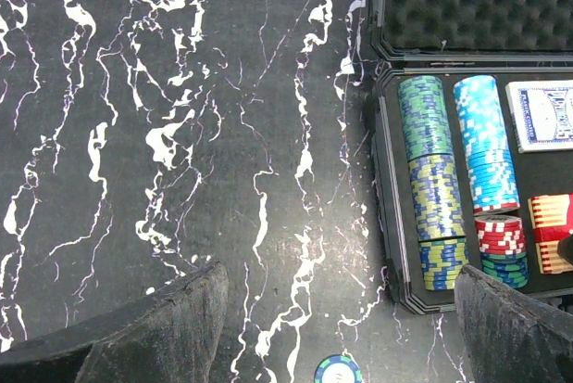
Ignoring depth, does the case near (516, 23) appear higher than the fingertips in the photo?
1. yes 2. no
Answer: 1
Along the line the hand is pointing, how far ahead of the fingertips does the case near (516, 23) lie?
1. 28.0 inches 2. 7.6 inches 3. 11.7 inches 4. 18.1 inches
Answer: 3
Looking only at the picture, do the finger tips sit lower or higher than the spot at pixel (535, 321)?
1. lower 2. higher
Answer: 2
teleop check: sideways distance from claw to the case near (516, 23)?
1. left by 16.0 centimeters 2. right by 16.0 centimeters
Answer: 2
